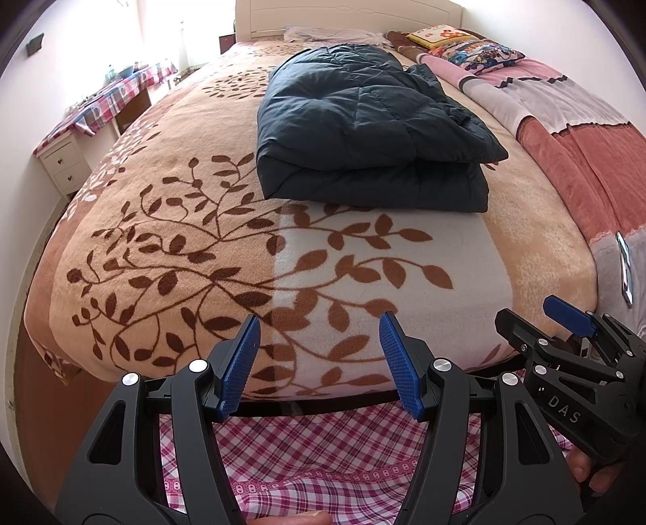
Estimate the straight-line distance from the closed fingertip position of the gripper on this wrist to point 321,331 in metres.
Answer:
0.07

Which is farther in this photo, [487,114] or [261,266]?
[487,114]

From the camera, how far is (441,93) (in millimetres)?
244

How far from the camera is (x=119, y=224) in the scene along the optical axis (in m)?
0.24

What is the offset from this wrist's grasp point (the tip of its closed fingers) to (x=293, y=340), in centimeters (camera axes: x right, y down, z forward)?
(-2.2, 3.4, 6.6)

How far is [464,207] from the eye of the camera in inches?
10.16

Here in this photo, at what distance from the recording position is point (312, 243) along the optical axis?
23.2 centimetres

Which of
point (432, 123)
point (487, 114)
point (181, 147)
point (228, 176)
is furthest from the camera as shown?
point (487, 114)

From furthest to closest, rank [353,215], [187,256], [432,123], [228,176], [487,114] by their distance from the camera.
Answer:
[487,114] > [228,176] > [353,215] > [187,256] > [432,123]

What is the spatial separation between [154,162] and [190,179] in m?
0.12

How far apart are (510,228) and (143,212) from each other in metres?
0.49

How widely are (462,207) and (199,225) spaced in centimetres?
30.5

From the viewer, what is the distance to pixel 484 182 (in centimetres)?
24.9

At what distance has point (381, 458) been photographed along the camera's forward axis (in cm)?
19.6

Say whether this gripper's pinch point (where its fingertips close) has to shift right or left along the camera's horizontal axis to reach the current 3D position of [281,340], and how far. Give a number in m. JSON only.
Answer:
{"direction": "left", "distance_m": 0.032}

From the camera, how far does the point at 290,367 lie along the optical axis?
195 millimetres

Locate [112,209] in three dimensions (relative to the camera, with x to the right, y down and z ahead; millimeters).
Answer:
(-304, -70, 260)

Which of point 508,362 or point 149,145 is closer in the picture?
point 508,362

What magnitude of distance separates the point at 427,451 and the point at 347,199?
0.738 feet

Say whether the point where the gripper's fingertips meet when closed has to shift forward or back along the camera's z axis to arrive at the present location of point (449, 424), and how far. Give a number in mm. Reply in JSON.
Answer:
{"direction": "back", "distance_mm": 83}

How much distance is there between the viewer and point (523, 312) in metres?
0.21

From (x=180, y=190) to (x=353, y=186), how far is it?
22.2 cm

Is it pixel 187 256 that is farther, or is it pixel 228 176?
pixel 228 176

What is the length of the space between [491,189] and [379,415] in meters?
0.36

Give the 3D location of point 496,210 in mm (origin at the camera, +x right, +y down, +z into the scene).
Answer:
(255, -69, 283)

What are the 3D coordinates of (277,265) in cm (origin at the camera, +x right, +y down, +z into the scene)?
(-3.7, 0.7, 21.7)

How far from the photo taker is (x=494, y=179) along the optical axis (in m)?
0.33
